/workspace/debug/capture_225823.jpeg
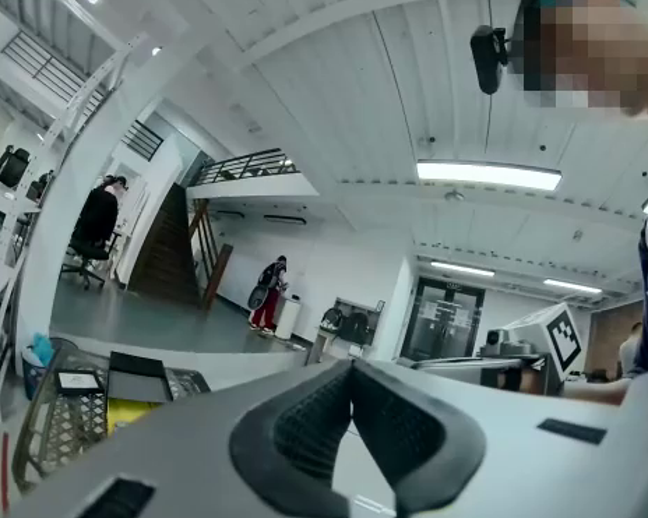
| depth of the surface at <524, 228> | 7.0 feet |
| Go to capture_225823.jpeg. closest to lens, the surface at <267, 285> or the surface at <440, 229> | the surface at <440, 229> |
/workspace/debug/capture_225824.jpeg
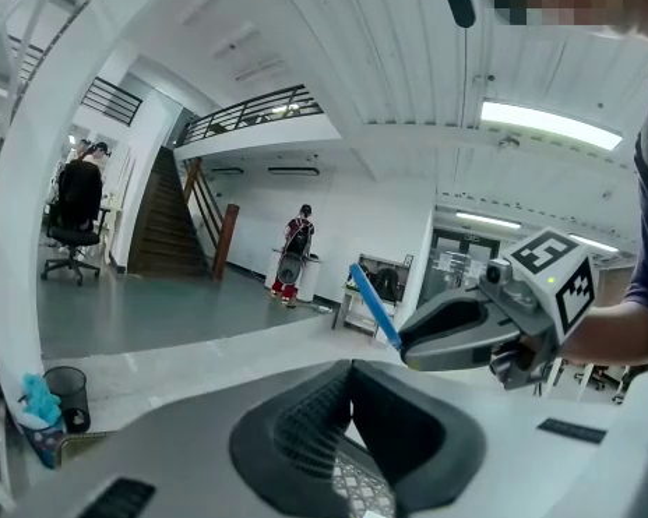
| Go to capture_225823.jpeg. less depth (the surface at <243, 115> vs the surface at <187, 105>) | the surface at <187, 105> |
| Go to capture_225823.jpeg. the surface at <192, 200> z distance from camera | 18.6 feet |
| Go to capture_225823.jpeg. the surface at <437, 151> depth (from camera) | 5.8 feet |
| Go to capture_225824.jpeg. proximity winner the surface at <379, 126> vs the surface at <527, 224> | the surface at <379, 126> |
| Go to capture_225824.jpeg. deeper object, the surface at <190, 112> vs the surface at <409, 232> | the surface at <190, 112> |
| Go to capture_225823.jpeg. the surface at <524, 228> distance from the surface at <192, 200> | 25.1 feet |
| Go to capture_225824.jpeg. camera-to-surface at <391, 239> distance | 10.6 feet |
